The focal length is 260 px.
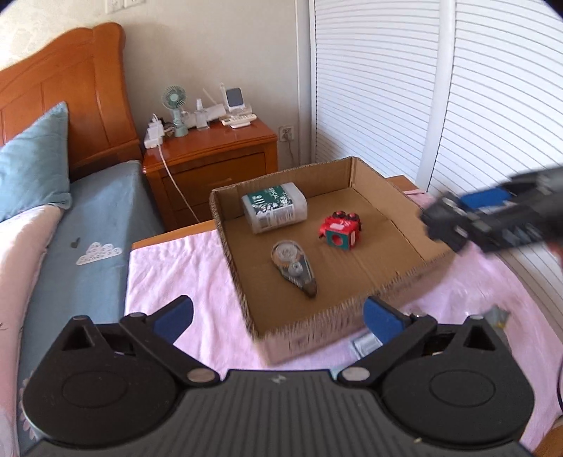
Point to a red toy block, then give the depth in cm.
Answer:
(340, 230), 32.7 cm

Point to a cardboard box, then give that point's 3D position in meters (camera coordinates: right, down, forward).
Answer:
[405, 278], at (0.122, 0.041, 0.230)

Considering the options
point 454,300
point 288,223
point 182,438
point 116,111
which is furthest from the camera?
point 116,111

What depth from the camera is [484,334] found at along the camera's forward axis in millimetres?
67

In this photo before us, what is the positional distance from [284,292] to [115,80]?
3.133 ft

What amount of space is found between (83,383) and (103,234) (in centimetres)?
65.0

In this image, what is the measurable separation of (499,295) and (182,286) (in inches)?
18.13

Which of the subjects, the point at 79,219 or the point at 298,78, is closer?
the point at 79,219

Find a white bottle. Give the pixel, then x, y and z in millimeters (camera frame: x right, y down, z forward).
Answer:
(274, 207), at (-6, -39, 360)

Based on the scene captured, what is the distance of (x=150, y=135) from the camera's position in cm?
85.6

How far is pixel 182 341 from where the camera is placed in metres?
0.276

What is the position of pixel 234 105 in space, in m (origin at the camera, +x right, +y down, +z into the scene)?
(-0.173, -0.506, 0.914)

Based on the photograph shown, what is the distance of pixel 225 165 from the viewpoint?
2.881 feet

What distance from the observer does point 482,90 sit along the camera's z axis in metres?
0.377

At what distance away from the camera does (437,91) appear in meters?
0.498

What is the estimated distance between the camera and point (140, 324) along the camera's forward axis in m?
0.082

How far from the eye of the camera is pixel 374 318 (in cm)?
12.0

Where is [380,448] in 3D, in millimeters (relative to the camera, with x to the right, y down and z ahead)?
(19, 40, 35)

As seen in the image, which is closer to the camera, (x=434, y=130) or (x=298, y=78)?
(x=434, y=130)

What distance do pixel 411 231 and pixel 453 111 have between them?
1.345ft

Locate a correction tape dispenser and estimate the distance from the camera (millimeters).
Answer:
[294, 267], 315 millimeters
